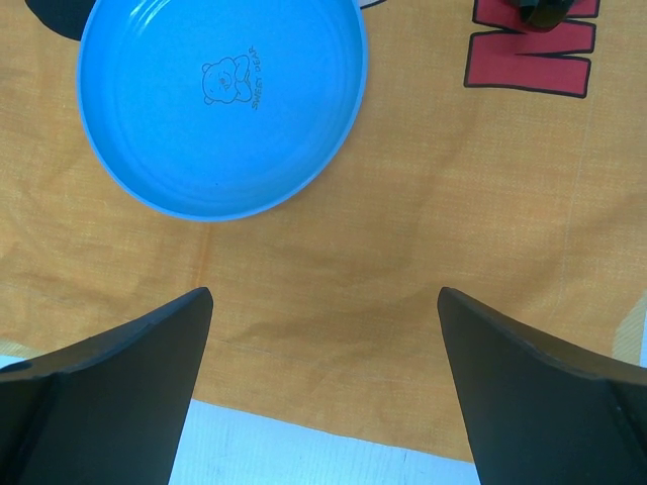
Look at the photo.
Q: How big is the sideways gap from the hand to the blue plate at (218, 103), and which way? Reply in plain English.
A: Looks like 7.4 cm to the left.
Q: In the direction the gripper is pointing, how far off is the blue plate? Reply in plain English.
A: Roughly 17.4 cm.
